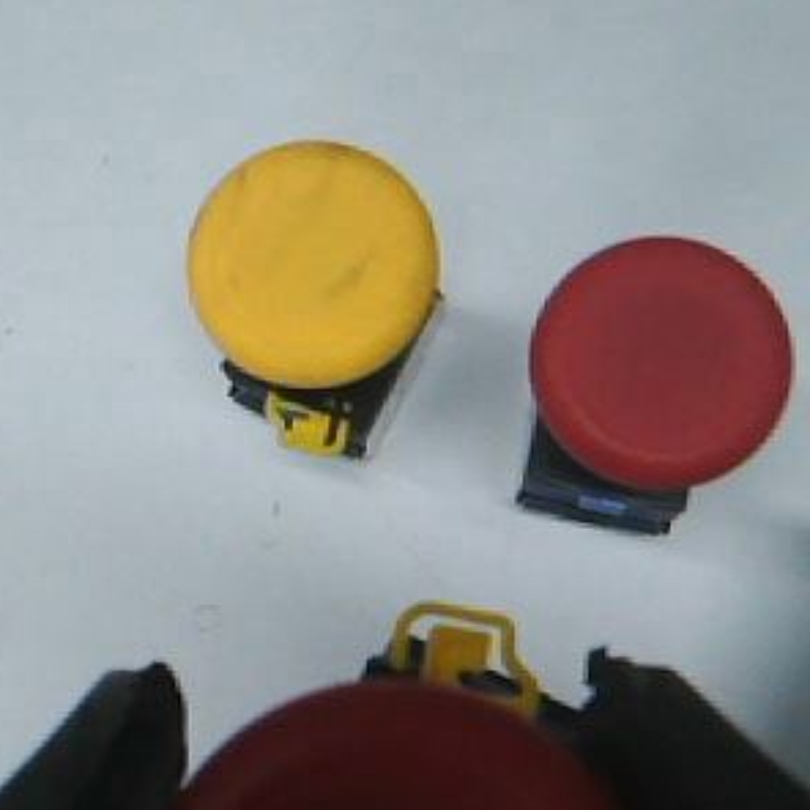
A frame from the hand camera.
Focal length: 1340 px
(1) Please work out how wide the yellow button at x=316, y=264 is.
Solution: 3.8 centimeters.
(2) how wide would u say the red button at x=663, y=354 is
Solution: 3.8 centimeters.
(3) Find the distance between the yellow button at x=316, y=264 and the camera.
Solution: 20.3 centimeters.
